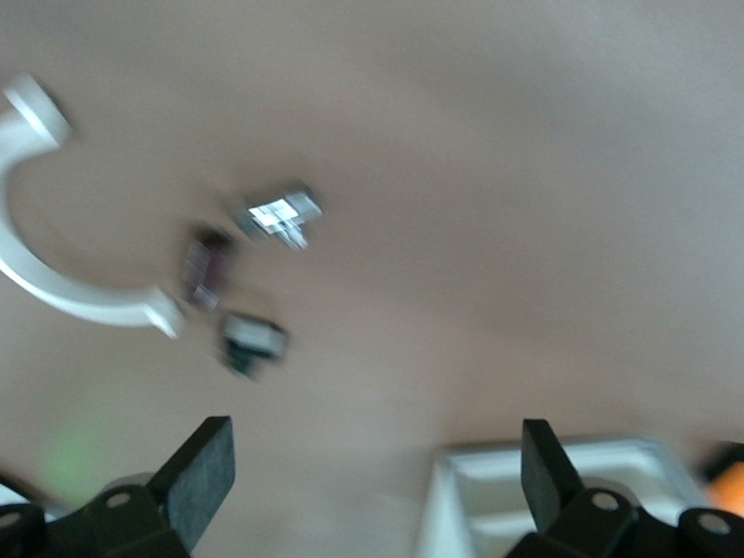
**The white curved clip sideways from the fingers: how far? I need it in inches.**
left 9.3

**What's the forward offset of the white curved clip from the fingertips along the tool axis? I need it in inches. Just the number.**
6.6

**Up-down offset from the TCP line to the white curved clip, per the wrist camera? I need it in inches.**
up 5.3

